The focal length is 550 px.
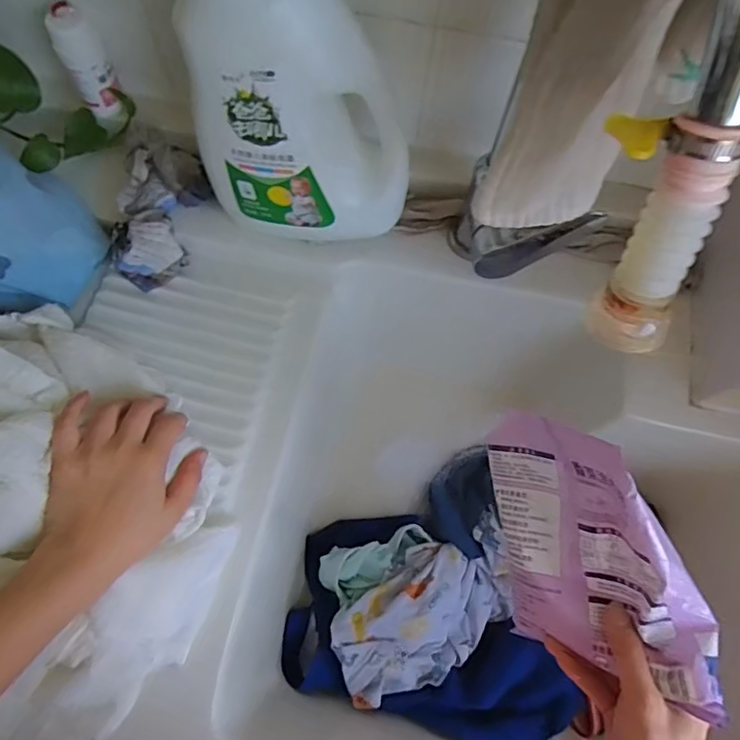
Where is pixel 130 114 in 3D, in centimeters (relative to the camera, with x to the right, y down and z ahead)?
(-24.6, -26.2, 56.0)

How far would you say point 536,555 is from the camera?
406 mm

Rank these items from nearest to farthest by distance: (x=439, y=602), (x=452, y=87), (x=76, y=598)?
(x=76, y=598) < (x=452, y=87) < (x=439, y=602)

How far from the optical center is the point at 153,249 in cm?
50.2

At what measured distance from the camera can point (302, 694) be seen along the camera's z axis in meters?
0.531

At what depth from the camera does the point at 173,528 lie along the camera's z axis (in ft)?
1.292

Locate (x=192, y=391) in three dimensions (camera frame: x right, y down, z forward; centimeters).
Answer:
(-16.1, 2.0, 49.4)

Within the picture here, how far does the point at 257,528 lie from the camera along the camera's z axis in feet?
1.502

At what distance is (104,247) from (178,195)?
90 millimetres

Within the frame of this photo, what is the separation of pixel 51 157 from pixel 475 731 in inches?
27.09

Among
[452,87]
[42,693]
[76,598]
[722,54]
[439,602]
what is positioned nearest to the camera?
[722,54]

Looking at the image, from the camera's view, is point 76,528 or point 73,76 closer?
point 76,528

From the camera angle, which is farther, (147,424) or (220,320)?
(220,320)

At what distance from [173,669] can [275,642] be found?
0.505ft

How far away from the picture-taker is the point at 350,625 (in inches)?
20.69

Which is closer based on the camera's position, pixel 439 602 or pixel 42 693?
pixel 42 693

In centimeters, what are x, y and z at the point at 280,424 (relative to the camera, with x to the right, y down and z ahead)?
(-8.2, 5.0, 50.0)

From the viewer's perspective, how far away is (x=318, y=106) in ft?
1.330

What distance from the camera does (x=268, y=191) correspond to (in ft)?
1.548

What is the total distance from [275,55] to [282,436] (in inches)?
11.76

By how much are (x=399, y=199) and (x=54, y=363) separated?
1.073 feet

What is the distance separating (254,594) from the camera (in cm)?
46.6

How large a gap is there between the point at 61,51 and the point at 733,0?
53.5cm
